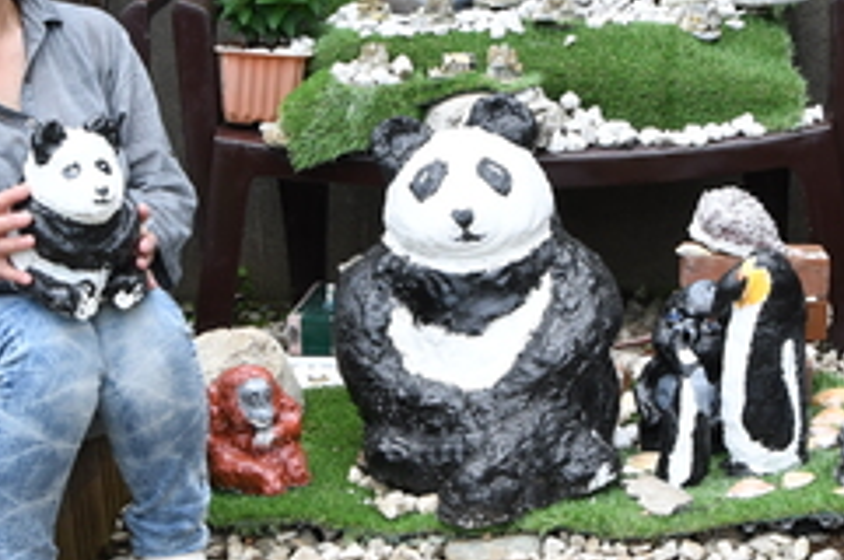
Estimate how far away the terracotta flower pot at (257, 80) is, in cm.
445.7
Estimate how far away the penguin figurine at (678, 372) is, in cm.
344.7
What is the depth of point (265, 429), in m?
3.473
